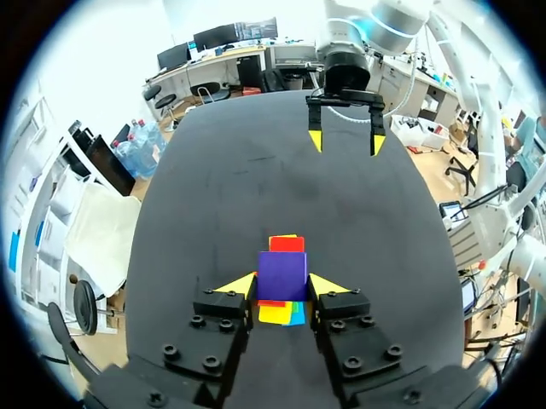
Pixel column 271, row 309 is 9.1 cm above the tabletop.
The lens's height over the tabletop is 27.2 cm.
